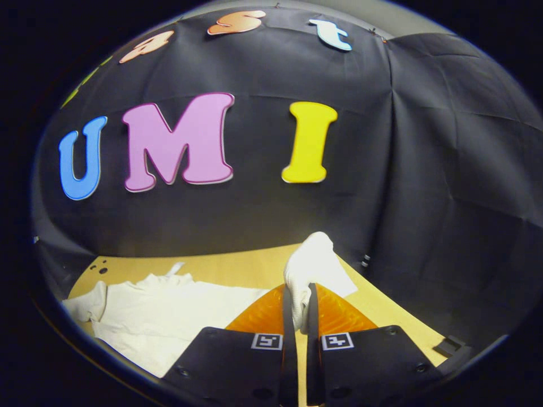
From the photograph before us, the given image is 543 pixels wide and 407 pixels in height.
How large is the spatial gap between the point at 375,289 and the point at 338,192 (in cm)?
43.5

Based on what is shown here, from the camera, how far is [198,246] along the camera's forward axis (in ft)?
2.09

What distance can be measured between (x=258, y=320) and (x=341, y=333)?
46 millimetres

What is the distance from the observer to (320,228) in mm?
739

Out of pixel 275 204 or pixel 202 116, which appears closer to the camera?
pixel 202 116

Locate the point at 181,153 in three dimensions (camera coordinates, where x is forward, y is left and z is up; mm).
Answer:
(470, 270, 165)

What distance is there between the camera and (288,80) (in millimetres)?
459

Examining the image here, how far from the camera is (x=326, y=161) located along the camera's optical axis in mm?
611

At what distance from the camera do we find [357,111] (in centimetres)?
55.4

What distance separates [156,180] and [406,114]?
3.200 feet

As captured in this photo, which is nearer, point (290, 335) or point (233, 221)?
point (290, 335)

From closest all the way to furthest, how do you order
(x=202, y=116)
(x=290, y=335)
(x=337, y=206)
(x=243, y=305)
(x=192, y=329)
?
(x=290, y=335)
(x=192, y=329)
(x=243, y=305)
(x=202, y=116)
(x=337, y=206)

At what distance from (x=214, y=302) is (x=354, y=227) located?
65.9cm

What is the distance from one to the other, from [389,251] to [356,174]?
0.41m

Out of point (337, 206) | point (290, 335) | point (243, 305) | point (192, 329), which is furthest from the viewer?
point (337, 206)

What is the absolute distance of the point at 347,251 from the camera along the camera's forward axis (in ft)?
2.55

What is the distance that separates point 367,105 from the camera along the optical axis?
553 millimetres

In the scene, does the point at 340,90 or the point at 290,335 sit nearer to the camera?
the point at 290,335

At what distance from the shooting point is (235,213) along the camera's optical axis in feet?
2.01

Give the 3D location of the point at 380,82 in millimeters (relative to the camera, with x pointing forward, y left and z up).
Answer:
(513, -445, 619)

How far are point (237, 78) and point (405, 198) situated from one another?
0.78 m

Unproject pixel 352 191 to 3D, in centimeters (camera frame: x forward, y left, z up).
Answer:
(69.6, -33.4, 5.6)

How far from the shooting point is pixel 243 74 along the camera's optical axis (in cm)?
42.1
